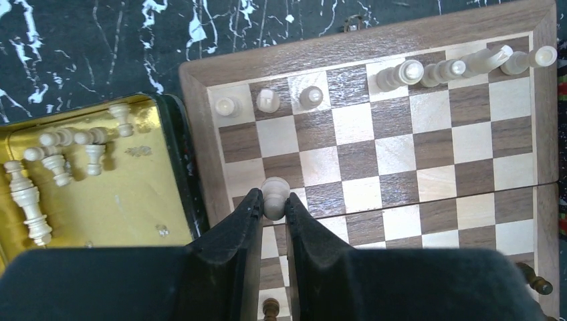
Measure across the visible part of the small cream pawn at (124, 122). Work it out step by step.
Physical size ≈ 2.7 cm
Opposite edges: (116, 103), (130, 135)
Size in the image = √((130 − 116)² + (135 − 103)²) = 35 px
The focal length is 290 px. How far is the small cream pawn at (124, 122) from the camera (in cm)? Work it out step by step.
Distance from the camera = focal length × physical size / size in the image = 290 × 2.7 / 35 = 22.4 cm
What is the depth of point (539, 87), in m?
0.22
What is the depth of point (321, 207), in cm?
24.2
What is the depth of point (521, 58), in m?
0.20
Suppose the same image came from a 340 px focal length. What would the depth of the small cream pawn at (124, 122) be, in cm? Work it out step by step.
Distance from the camera = focal length × physical size / size in the image = 340 × 2.7 / 35 = 26.2 cm
